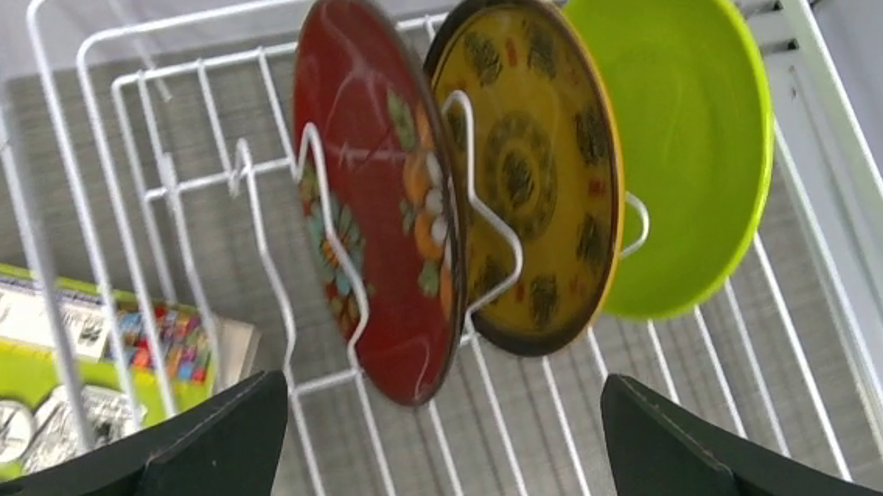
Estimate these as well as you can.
Operator: How much further along its pointing direction must the tool tip go to reach the level of the lime green plate at (672, 45), in cm? Format: JSON
Robot: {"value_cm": 16}
Operator: Euclidean distance, fingertips → the dark red patterned plate at (361, 87), in cm? Format: JSON
Robot: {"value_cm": 12}
Operator: Horizontal alignment with the lime green plate at (672, 45) requires moving which way, left or right? Format: JSON
Robot: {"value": "right"}
